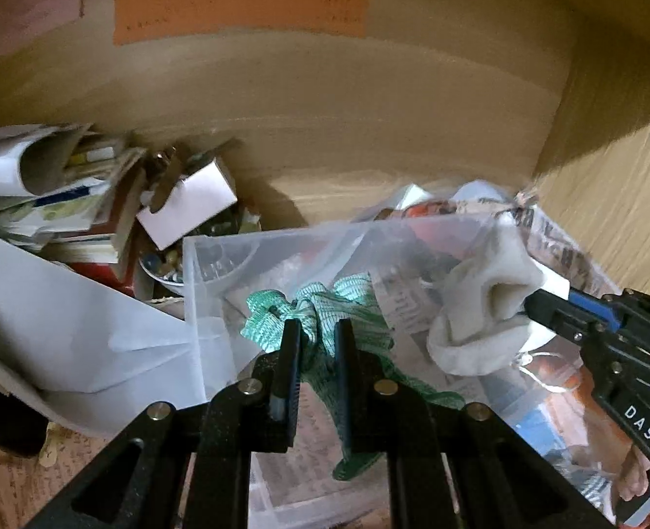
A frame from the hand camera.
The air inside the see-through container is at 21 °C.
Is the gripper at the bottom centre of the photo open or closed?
Open

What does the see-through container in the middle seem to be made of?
It seems to be made of clear plastic.

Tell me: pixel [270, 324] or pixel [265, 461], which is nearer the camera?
pixel [270, 324]

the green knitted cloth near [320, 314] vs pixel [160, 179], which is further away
pixel [160, 179]

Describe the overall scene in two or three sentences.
A black two-fingered gripper reaches over a translucent container holding fabric items, with another black robot arm at the right edge. To the left are a stack of books and papers, a small white box and a large white sheet-like surface. Newspaper lies around the container, and a light brown surface fills the background.

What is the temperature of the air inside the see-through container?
21 °C

